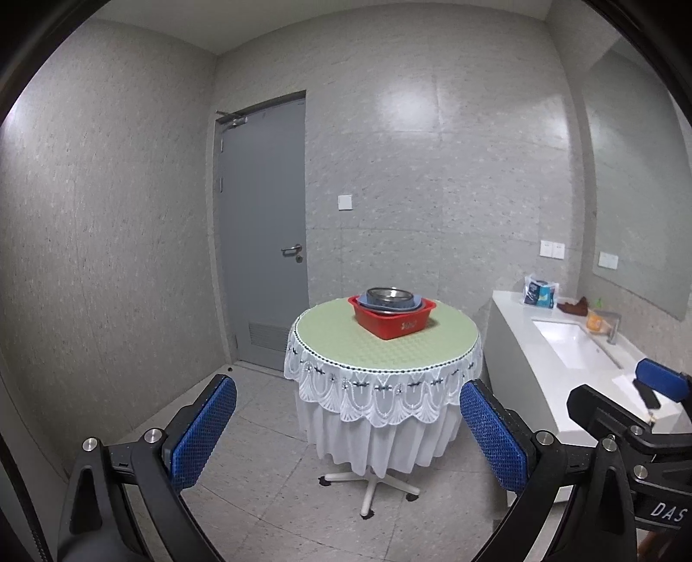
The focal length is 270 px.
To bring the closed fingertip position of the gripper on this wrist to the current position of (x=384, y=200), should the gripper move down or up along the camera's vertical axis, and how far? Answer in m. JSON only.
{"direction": "up", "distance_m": 0.622}

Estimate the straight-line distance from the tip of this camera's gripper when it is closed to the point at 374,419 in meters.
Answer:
0.565

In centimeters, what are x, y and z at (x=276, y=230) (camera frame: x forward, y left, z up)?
(173.9, 49.1, 48.5)

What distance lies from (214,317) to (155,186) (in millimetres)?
1205

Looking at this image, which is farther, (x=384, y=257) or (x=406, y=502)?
(x=384, y=257)

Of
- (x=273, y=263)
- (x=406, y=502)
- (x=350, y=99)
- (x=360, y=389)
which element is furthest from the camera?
(x=273, y=263)

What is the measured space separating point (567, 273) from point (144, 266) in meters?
2.669

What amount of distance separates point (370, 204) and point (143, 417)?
212.0 cm

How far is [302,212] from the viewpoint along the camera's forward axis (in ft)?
5.422

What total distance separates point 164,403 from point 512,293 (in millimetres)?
2504

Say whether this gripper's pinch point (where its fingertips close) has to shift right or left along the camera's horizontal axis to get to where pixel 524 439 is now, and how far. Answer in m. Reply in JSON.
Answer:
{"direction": "right", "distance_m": 0.058}

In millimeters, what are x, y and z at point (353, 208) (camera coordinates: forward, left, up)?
(1536, -24, 558)

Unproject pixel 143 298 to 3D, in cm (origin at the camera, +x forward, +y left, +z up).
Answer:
(141.5, 136.0, 2.7)

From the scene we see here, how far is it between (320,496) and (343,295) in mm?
1174

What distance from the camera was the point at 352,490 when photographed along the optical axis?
1094 mm

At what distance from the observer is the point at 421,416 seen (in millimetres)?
602

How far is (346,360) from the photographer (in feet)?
2.113

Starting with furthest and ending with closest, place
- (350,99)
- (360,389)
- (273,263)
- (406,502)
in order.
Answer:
1. (273,263)
2. (350,99)
3. (406,502)
4. (360,389)

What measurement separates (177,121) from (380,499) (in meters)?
2.642

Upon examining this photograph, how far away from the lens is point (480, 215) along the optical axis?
1.341 meters

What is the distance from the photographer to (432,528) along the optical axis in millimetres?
837

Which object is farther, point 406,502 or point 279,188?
point 279,188

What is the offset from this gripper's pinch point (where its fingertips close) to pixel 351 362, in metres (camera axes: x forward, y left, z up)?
(0.503, -0.006, -0.109)

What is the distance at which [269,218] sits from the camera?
1.731 meters

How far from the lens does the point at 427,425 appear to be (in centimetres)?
62.9

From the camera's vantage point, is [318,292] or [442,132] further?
[318,292]

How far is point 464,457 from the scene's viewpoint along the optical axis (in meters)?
1.238
